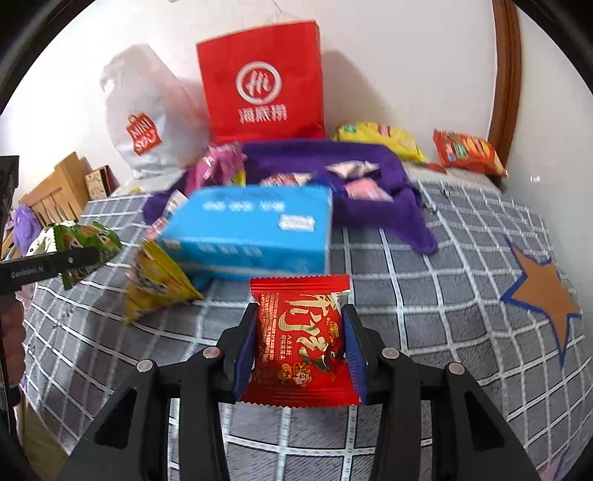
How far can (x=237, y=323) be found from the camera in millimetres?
178

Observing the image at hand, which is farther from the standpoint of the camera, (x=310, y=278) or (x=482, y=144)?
(x=482, y=144)

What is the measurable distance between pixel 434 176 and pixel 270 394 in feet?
1.377

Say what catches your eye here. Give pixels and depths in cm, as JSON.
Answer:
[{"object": "bedspread", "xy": [426, 296], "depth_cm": 18.2}, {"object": "red snack packet", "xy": [300, 344], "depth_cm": 9.3}]

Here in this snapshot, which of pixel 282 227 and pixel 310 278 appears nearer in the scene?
pixel 310 278

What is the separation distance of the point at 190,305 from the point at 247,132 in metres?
0.357

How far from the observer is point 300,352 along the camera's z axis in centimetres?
9.2

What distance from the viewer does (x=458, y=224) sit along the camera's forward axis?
0.246 m

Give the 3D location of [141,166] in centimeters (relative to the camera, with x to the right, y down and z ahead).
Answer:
(-38.3, -20.5, 41.9)

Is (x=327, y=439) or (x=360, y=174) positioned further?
(x=360, y=174)

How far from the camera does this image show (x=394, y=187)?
0.261 metres

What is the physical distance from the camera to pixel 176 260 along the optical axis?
0.197 metres

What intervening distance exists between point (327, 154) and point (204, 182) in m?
0.222

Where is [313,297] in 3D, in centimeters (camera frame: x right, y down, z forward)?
(0.6, 2.3, 11.1)

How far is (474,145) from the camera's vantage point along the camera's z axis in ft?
1.227

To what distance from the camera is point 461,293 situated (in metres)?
0.176

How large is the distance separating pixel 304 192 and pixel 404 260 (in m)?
0.120

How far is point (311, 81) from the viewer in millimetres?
315
